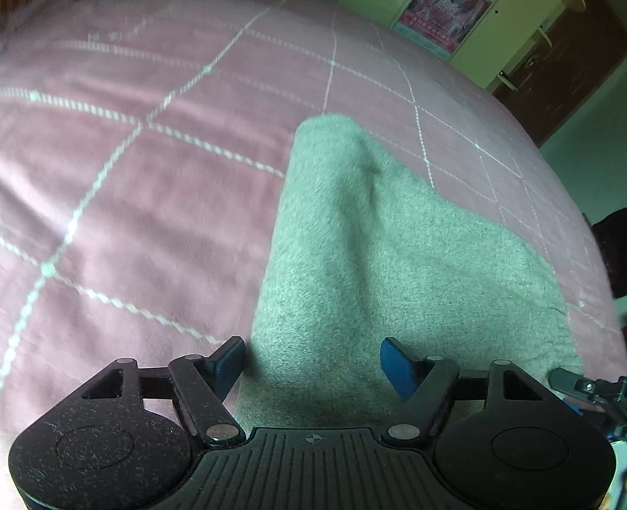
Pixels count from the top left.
Query: How much distance separates the camera from the spot at <479, 299>?
Result: 20.9 centimetres
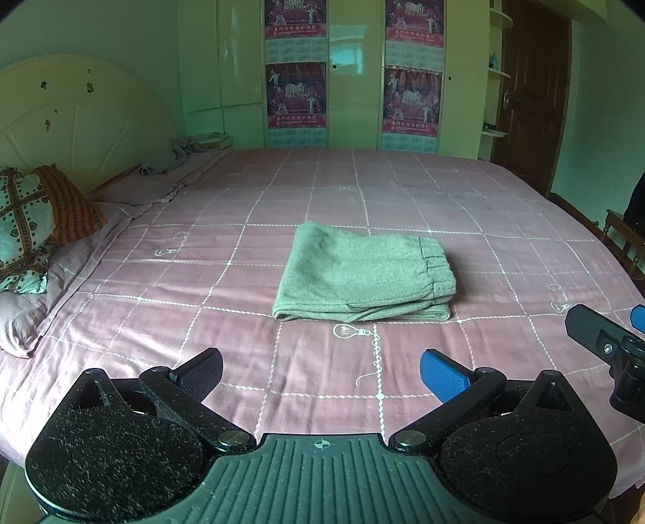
Query: How much distance separates the camera from the spot at <515, 172>?
Result: 228.1 centimetres
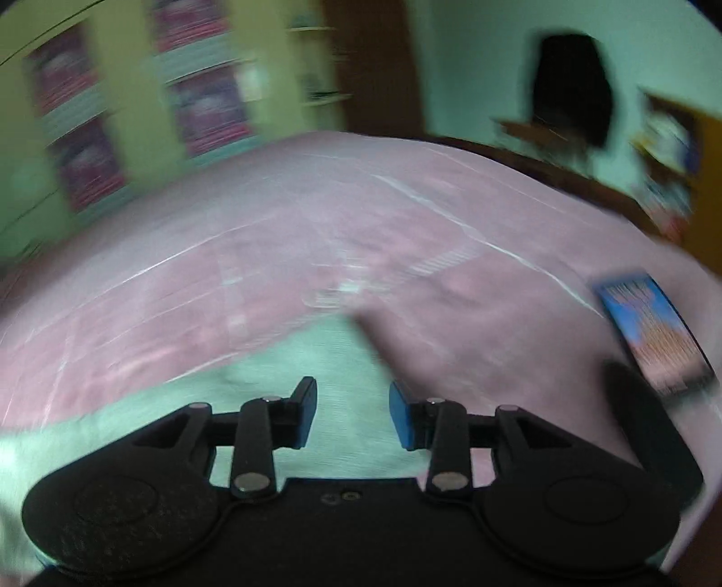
Query: How much distance separates the camera from the spot at <448, 46>?
Result: 191.1 centimetres
